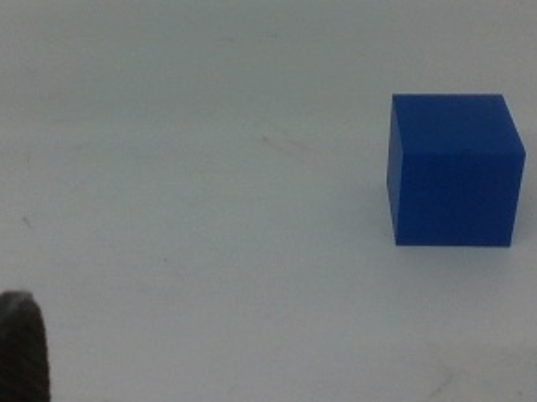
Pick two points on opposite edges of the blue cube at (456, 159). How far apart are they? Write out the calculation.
True size ≈ 6.9 cm
Opposite edges: (456, 96), (456, 245)
Size in pixels = 245 − 96 = 149 px
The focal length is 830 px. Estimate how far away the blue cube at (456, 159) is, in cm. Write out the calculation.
Depth = focal length × true size / size in pixels = 830 × 6.9 / 149 = 38.4 cm
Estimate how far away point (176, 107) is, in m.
0.48
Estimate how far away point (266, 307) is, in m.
0.35
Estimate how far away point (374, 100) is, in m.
0.49
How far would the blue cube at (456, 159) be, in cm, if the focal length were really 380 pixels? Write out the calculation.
Depth = focal length × true size / size in pixels = 380 × 6.9 / 149 = 17.6 cm
